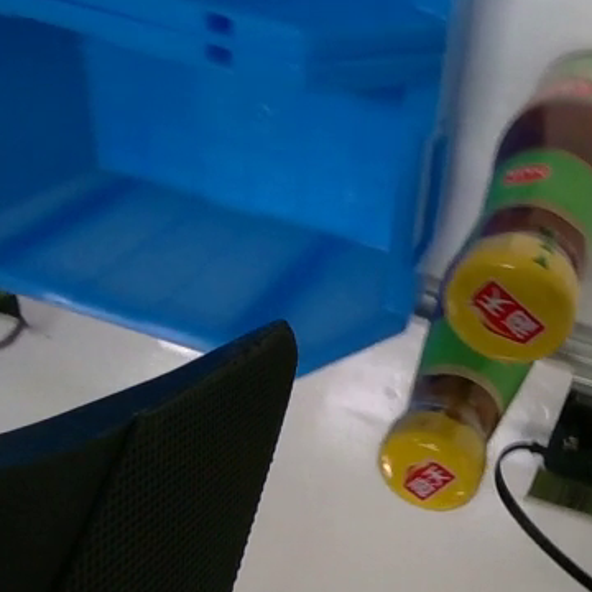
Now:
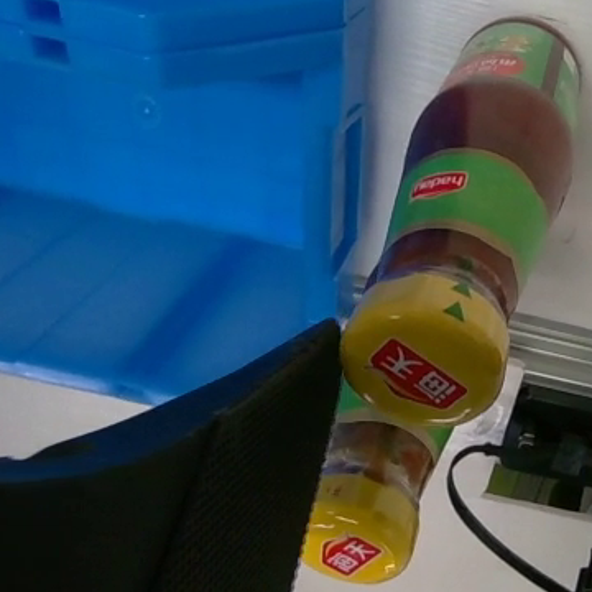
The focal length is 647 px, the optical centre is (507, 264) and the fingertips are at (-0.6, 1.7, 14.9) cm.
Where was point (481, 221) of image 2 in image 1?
[560, 203]
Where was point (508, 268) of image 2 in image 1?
[581, 244]
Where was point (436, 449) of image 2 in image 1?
[504, 406]
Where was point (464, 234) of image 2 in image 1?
[547, 211]
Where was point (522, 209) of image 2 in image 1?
out of view
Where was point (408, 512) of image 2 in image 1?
[479, 450]
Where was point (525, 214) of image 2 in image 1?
out of view
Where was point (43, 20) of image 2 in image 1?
[216, 32]
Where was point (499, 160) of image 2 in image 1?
[576, 159]
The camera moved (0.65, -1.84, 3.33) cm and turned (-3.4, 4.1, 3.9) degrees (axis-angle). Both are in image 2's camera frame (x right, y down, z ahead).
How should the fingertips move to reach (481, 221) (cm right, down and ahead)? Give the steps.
In image 1: (560, 203)
Lens distortion: small
Without the rotation = (560, 203) rotated by (3.4, -4.1, -3.9) degrees = (508, 162)
Parallax in y = 162 - 221 = -59 px
Pixels from centre = 162 - 264 = -102 px
Depth = (focal length * move down - pixels from centre * move ahead) / parallax = (647 * (-1.84) - (-102) * 3.33) / (-59) = (-1190.48 - (-339.66)) / (-59) = -850.82 / (-59) = 14.4 cm
Right of the camera = (x - centre x) * depth / focal length = (481 - 507) * 14.4 / 647 = -0.6 cm
Down from the camera = (y - centre y) * depth / focal length = (221 - 264) * 14.4 / 647 = -1.0 cm
From the fingertips = (right, down, depth) - fingertips = (-0.6, -1.0, 14.4) - (-0.6, 1.7, 14.9) = (0.0, -2.7, -0.5) cm
Between the fingers? no
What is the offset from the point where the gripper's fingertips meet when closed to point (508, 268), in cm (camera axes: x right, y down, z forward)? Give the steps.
In image 1: (581, 244)
Lens distortion: small
Without the rotation = (581, 244) rotated by (3.4, -4.1, -3.9) degrees = (532, 202)
Parallax in y = 202 - 268 = -66 px
Pixels from centre = 202 - 264 = -62 px
Depth = (focal length * move down - pixels from centre * move ahead) / parallax = (647 * (-1.84) - (-62) * 3.33) / (-66) = (-1190.48 - (-206.46)) / (-66) = -984.02 / (-66) = 14.9 cm
Right of the camera = (x - centre x) * depth / focal length = (508 - 507) * 14.9 / 647 = 0.0 cm
Down from the camera = (y - centre y) * depth / focal length = (268 - 264) * 14.9 / 647 = 0.1 cm
From the fingertips = (right, down, depth) - fingertips = (0.0, 0.1, 14.9) - (-0.6, 1.7, 14.9) = (0.6, -1.6, 0.0) cm
Between the fingers? maybe
